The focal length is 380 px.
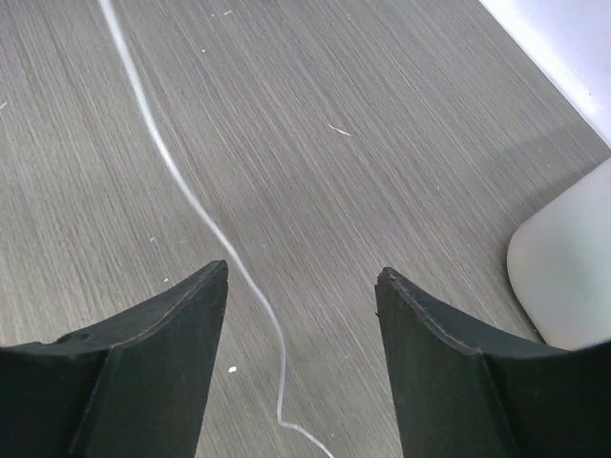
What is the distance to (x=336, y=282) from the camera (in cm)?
30.2

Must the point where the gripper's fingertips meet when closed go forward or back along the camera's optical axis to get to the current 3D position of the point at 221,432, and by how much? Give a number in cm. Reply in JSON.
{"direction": "forward", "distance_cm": 9.1}

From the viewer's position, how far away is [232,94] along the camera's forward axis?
0.36m

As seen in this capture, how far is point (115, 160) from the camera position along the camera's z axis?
303 millimetres

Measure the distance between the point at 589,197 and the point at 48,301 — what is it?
37.0 cm

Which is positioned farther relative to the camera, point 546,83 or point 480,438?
point 546,83

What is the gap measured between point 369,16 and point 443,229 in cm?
29.1

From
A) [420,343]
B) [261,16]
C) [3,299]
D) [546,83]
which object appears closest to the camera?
[420,343]

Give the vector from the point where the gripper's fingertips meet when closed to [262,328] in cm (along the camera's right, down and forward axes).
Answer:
(-3.0, 5.5, 12.5)

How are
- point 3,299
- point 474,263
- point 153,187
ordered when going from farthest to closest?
1. point 474,263
2. point 153,187
3. point 3,299

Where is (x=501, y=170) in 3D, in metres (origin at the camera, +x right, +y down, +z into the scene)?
(0.209, -0.063, 0.399)

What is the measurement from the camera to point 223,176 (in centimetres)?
32.0

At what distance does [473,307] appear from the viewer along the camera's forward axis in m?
0.32

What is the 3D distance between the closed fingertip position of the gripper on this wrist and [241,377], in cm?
14.4

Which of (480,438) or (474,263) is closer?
(480,438)

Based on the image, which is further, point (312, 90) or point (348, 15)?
point (348, 15)

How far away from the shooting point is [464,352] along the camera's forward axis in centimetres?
6.8

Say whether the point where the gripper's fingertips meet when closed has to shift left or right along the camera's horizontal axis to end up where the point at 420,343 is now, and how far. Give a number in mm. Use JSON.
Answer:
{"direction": "right", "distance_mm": 31}

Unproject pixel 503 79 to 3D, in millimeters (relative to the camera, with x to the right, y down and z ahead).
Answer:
(248, -188, 467)

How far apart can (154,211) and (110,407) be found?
24.9cm

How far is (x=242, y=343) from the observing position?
0.875 ft

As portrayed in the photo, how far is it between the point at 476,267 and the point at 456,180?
3.64 inches

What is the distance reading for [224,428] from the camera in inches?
9.53

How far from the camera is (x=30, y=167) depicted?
285 mm

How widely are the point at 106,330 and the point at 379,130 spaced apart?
1.139 ft

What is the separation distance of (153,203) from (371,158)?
20.4 cm

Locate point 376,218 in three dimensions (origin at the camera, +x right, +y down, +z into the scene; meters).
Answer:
(0.063, -0.010, 0.337)
